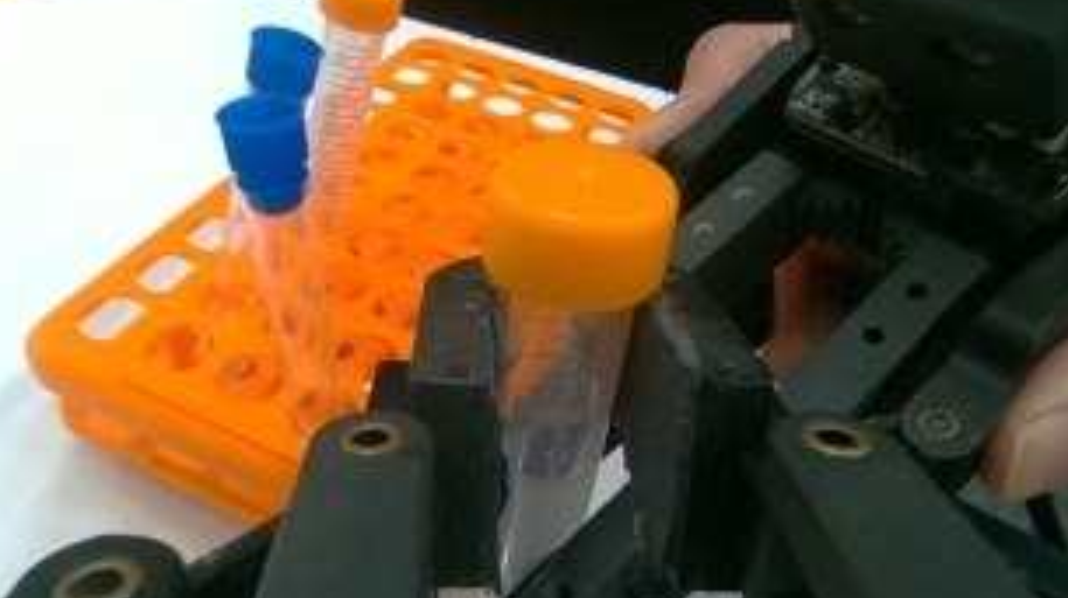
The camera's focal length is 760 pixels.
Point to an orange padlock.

This photo doesn't show any orange padlock.

